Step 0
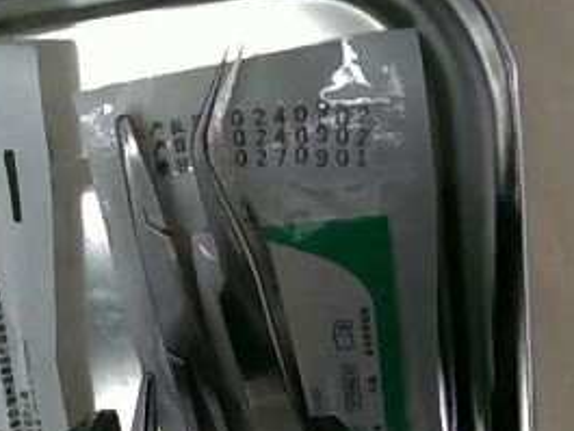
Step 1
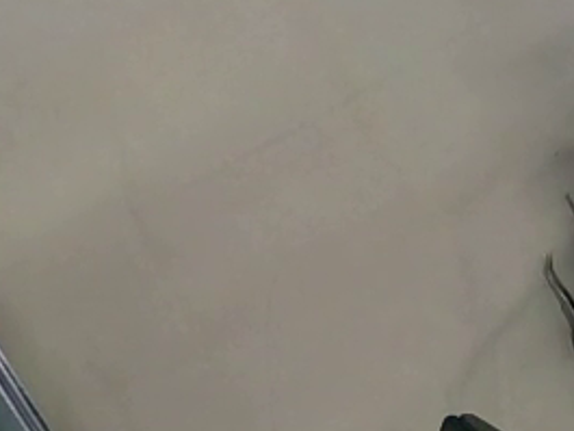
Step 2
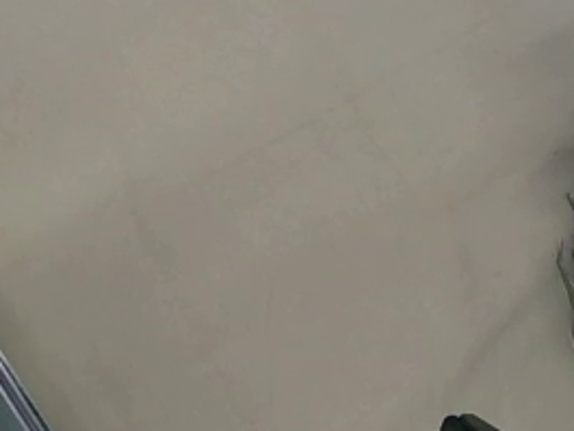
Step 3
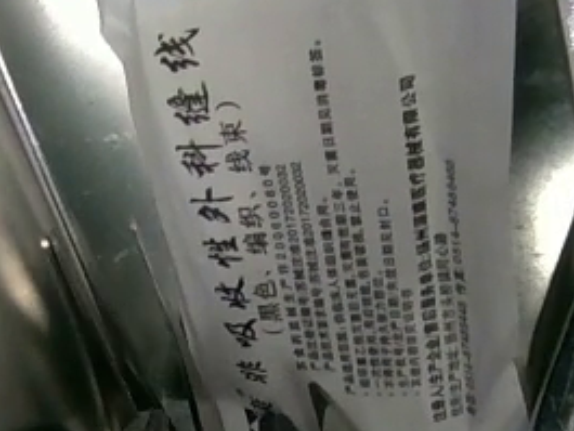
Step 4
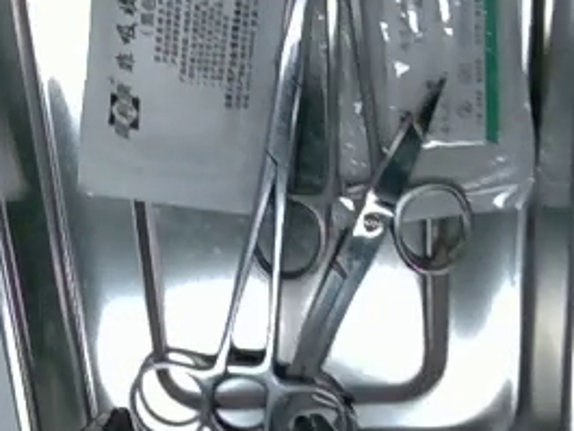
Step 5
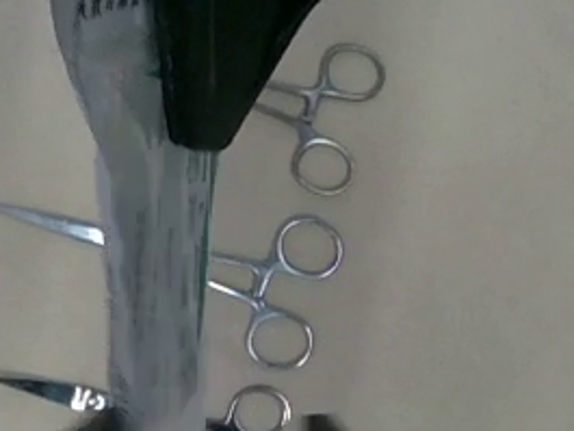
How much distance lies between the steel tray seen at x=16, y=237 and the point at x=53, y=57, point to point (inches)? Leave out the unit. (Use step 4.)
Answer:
2.2
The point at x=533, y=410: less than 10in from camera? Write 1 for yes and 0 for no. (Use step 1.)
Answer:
0
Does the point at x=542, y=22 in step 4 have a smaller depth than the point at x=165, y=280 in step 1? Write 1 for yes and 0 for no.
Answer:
1
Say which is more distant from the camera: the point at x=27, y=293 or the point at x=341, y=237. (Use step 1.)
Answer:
point at x=341, y=237
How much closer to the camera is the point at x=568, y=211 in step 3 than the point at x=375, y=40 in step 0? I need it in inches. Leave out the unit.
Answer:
1.0
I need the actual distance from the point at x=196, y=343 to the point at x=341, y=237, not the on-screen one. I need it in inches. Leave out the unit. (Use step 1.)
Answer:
3.8
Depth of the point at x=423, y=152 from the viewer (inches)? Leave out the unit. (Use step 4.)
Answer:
9.9
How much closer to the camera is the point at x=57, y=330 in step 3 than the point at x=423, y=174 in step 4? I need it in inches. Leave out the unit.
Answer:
4.5
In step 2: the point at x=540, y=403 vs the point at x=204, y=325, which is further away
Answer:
point at x=540, y=403
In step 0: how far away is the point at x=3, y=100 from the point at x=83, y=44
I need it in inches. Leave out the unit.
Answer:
0.7
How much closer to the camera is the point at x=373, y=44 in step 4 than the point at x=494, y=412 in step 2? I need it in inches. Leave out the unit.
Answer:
9.1
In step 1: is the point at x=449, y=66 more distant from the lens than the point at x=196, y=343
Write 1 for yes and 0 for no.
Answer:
1
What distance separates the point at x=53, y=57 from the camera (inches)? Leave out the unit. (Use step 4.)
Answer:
9.9
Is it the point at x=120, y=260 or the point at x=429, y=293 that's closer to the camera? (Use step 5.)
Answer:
point at x=120, y=260
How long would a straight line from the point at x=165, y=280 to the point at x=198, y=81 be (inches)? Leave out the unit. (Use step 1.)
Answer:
4.0
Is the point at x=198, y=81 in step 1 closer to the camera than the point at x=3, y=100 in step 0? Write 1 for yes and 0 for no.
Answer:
0
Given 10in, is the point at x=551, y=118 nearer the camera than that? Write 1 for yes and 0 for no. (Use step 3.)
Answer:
1
